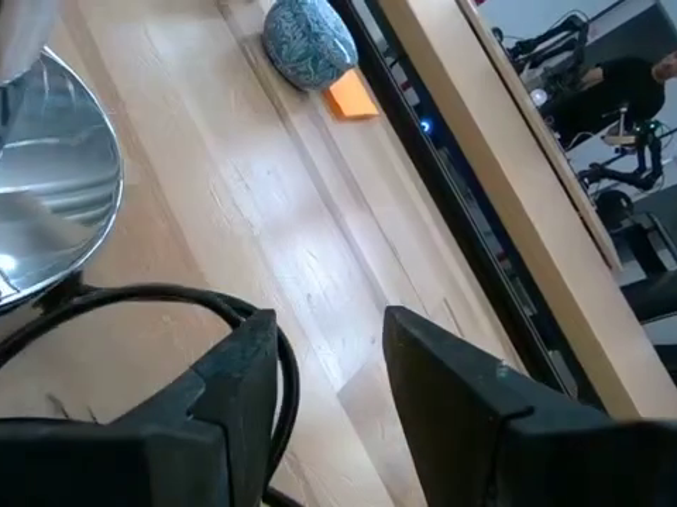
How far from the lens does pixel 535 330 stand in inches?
17.04

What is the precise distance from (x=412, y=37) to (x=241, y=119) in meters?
0.322

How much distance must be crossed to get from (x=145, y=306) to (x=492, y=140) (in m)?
0.464

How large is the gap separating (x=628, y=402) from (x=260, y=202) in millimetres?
442

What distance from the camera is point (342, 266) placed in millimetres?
246

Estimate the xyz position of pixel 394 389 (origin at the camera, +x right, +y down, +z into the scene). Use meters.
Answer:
(0.012, 0.030, 0.102)

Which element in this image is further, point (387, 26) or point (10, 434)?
point (387, 26)

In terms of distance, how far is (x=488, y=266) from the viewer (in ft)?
1.407

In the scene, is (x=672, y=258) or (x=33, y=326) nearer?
(x=33, y=326)

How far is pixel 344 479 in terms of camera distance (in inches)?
6.81

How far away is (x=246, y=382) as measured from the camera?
0.221ft

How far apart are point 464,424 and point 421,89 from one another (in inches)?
17.86

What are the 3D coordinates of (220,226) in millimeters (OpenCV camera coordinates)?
(-48, -11, 185)

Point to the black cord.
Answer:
(285, 378)

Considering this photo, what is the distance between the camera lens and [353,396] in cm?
20.2

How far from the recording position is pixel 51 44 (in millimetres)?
155

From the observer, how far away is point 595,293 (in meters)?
0.622
